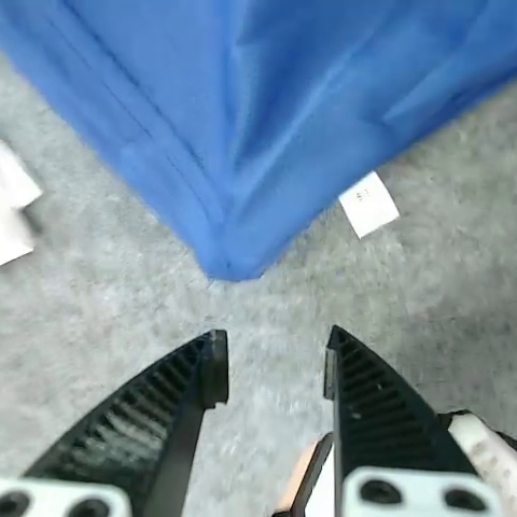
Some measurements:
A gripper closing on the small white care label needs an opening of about 1.7 centimetres.
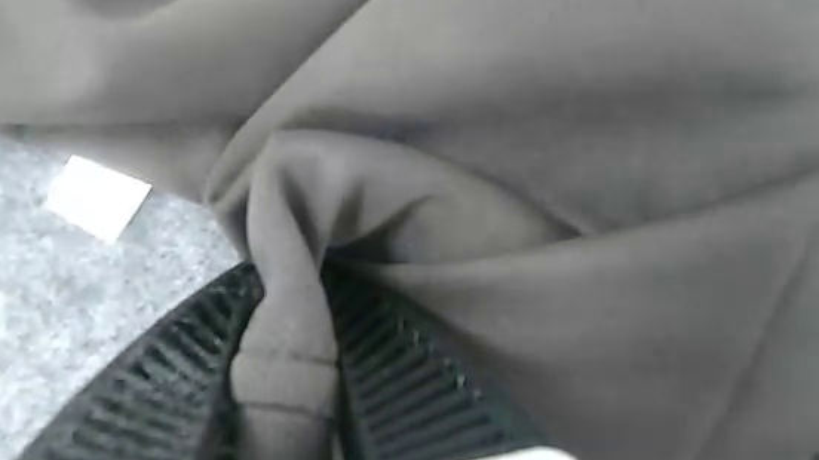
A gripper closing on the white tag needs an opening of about 1.5 centimetres.
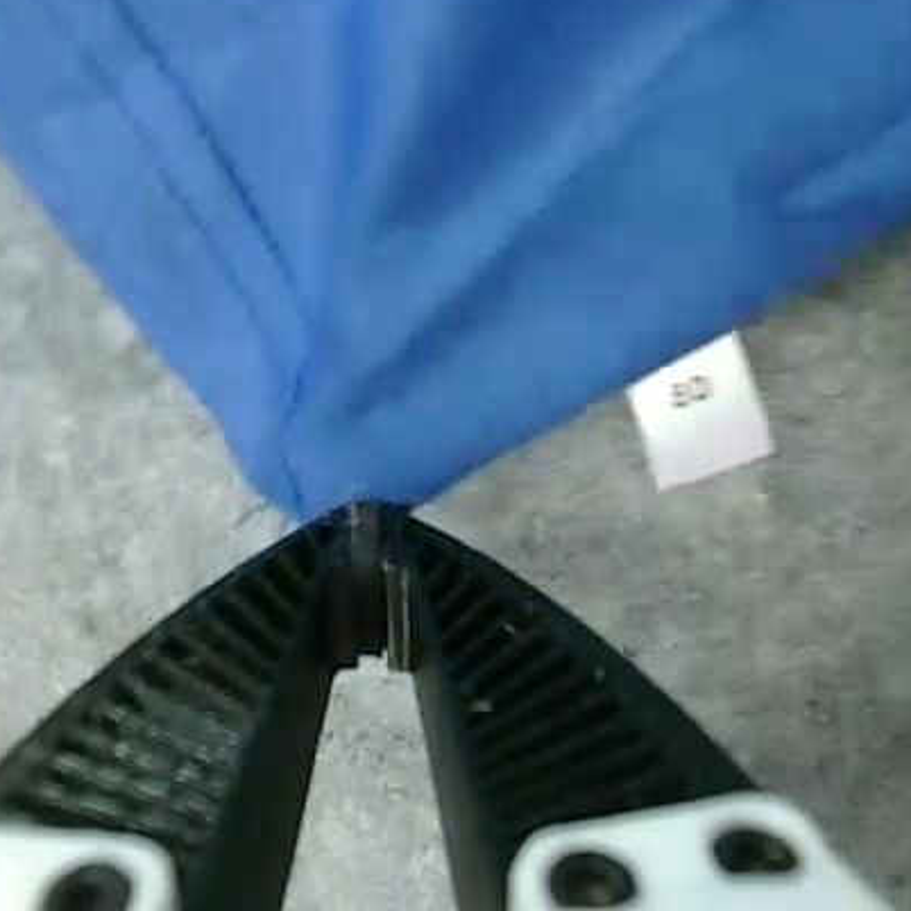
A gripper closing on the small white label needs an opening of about 1.7 centimetres.
